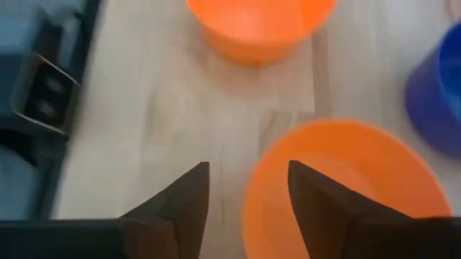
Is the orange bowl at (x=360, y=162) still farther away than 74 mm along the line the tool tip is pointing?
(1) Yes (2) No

(2) No

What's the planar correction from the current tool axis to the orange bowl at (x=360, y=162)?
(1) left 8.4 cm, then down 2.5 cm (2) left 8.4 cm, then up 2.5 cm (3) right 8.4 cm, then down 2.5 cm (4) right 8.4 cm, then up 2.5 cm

(3) right 8.4 cm, then down 2.5 cm

